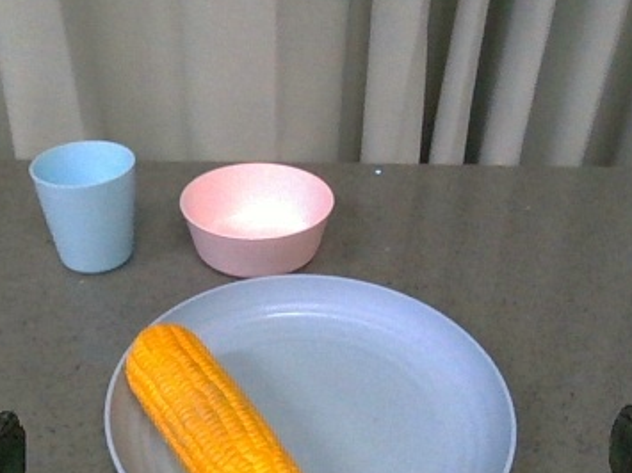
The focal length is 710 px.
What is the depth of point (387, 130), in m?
0.689
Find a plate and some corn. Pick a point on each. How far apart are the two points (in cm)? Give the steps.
Plate: at (388, 404), depth ≈ 42.5 cm
Corn: at (223, 440), depth ≈ 34.2 cm
Difference across the image ≈ 9.5 cm
Depth difference = 42.5 - 34.2 = 8.3 cm
Distance = √(difference across the image² + depth difference²) = √(9.5² + 8.3²) = 12.6 cm
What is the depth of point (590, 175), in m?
0.697
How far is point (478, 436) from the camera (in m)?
0.394
